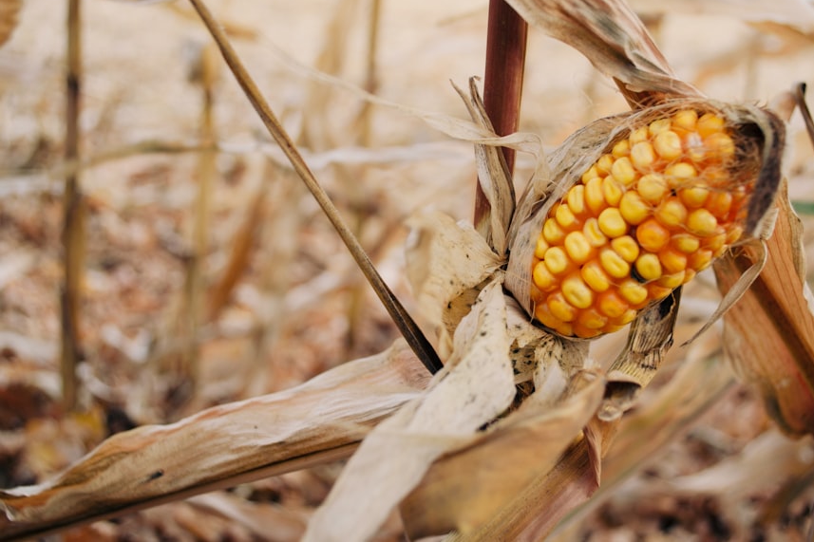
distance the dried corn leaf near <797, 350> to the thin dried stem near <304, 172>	177 mm.
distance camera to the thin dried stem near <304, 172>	303 mm.
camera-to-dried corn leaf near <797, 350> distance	341 mm.
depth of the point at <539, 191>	297 mm.
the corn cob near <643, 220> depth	272 mm.
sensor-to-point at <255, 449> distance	312 mm.
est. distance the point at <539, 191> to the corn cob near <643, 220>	38 mm.
